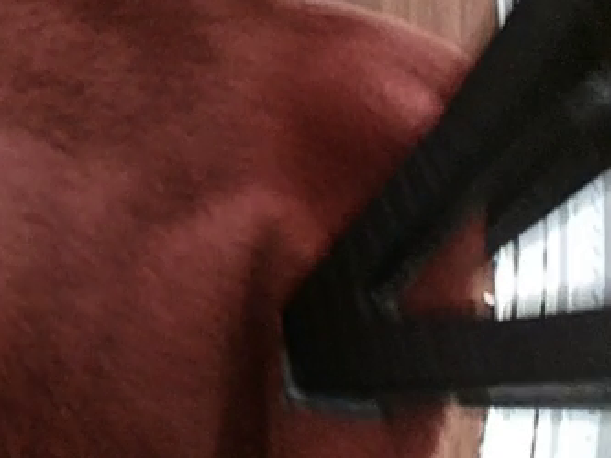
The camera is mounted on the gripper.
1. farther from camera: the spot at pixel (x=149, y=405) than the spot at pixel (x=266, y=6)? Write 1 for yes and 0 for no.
0
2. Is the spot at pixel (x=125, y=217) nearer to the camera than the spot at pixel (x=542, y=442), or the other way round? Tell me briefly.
It's the spot at pixel (x=125, y=217).
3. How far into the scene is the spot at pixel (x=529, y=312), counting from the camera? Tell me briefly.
About 0.063 metres.
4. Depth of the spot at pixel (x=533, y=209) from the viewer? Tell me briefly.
The spot at pixel (x=533, y=209) sits about 0.094 metres away.
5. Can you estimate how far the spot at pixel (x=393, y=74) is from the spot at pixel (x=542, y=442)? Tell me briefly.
Just about 0.171 metres.
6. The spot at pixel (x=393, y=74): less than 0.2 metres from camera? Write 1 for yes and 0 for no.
1
